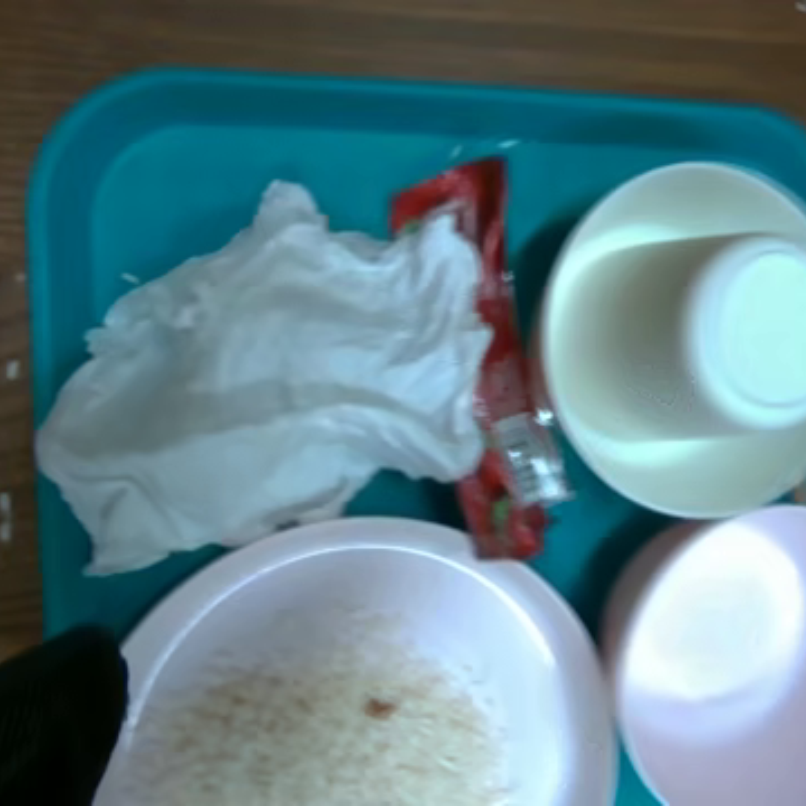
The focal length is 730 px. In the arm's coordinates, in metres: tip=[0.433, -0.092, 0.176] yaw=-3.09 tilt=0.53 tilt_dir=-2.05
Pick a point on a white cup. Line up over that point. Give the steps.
White cup: at (719, 339)
Going straight down, the gripper lands at: (343, 505)
Error right in the image ≈ 0.095 m
Error up in the image ≈ 0.052 m
Image right, in the arm's axes = (cos(yaw), sin(yaw)) = (cos(-3.09), sin(-3.09)) = (-0.999, -0.052)
Image up, in the arm's axes = (-sin(yaw), cos(yaw)) = (0.052, -0.999)
Move = error right × image right + error up × image up = 0.095 × (-0.999, -0.052) + 0.052 × (0.052, -0.999) = (-0.092, -0.057) m
Goal = tip + move = (0.433, -0.092) + (-0.092, -0.057) = (0.341, -0.149) m
Length of the move = √((-0.092)² + (-0.057)²) = 0.108 m
Lined up already (within 0.02 m)? 0.108 ≥ 0.02, so no
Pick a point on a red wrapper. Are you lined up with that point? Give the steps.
Red wrapper: at (513, 484)
Going straight down, the gripper lands at: (343, 505)
Error right in the image ≈ 0.054 m
Error up in the image ≈ 0.007 m
Image right, in the arm's axes = (cos(yaw), sin(yaw)) = (cos(-3.09), sin(-3.09)) = (-0.999, -0.052)
Image up, in the arm's axes = (-sin(yaw), cos(yaw)) = (0.052, -0.999)
Move = error right × image right + error up × image up = 0.054 × (-0.999, -0.052) + 0.007 × (0.052, -0.999) = (-0.054, -0.010) m
Goal = tip + move = (0.433, -0.092) + (-0.054, -0.010) = (0.379, -0.102) m
Length of the move = √((-0.054)² + (-0.010)²) = 0.055 m
Lined up (within 0.02 m)? 0.055 ≥ 0.02, so no
